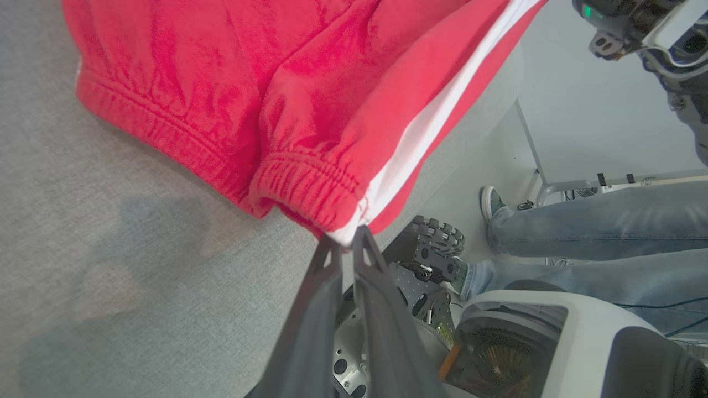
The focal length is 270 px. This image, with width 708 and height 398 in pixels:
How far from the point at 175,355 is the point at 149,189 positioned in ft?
0.323

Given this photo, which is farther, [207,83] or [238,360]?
[238,360]

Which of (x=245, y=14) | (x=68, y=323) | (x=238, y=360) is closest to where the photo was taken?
(x=68, y=323)

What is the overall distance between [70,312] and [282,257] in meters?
0.116

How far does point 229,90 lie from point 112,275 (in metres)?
0.114

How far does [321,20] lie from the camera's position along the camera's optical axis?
173 mm

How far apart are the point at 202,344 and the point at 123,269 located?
0.214 feet

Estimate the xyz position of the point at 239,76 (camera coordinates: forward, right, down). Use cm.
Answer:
(14.2, -6.0, -7.1)

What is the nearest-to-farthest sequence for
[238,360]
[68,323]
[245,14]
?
[68,323]
[245,14]
[238,360]

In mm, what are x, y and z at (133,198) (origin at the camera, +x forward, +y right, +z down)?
(143, -119, -7)

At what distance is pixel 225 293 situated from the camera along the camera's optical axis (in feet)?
0.578

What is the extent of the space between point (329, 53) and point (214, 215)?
0.126 m

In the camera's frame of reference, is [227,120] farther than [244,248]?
No

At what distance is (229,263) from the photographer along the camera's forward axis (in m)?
0.177

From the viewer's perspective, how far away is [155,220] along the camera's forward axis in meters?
0.150

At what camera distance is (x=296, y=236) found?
210 millimetres

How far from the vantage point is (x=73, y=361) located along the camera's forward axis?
0.125 m

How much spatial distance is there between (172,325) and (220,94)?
0.438ft

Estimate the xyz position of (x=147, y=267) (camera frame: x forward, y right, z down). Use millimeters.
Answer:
(147, -114, 32)

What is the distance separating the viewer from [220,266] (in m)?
0.174

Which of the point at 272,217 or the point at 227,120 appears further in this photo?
the point at 272,217

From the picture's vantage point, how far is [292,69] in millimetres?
160

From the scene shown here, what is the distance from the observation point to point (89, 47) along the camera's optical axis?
0.110 m
